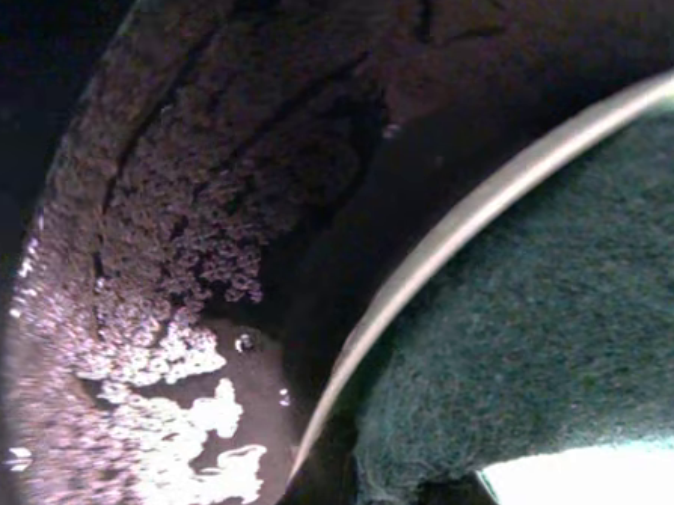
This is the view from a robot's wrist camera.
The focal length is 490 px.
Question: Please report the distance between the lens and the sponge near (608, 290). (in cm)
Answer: 9

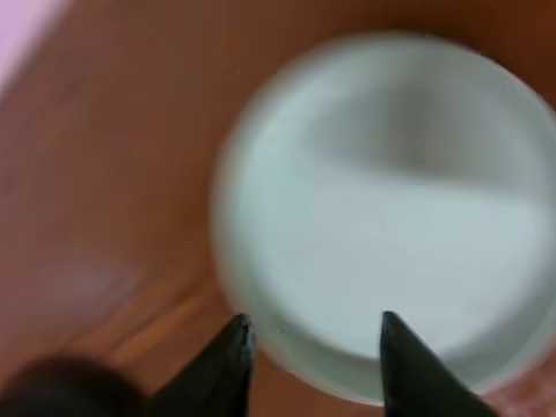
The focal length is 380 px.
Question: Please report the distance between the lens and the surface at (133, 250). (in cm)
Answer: 32

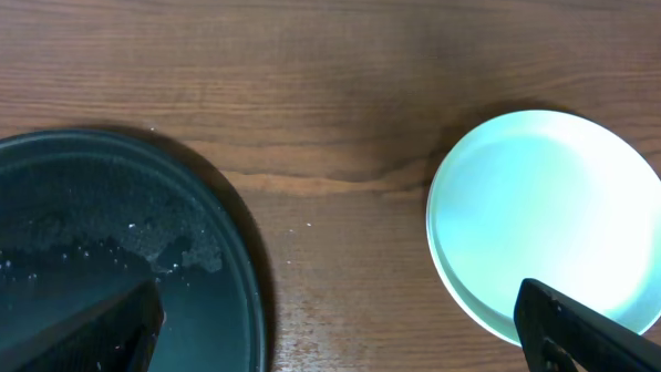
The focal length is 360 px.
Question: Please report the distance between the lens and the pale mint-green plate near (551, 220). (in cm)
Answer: 30

